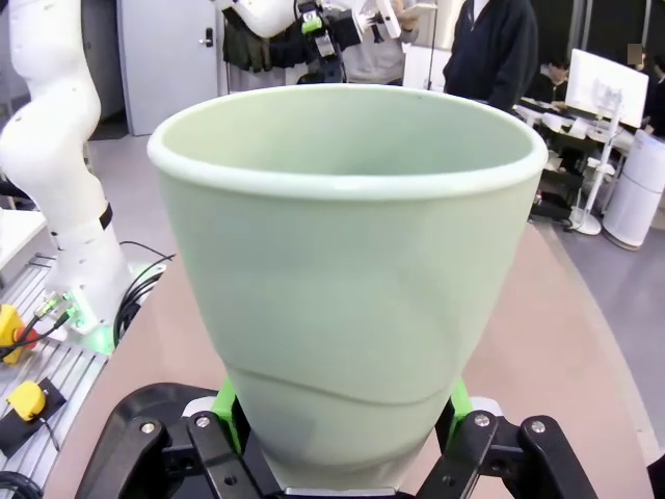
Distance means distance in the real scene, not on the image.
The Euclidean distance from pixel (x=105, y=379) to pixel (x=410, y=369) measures 384 mm.
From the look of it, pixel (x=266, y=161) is 107 mm from the camera.
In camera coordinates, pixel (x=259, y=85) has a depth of 3589 mm.
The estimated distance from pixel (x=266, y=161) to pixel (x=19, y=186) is 475 mm.
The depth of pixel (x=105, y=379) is 337 mm.
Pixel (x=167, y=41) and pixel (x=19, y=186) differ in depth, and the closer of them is pixel (x=19, y=186).
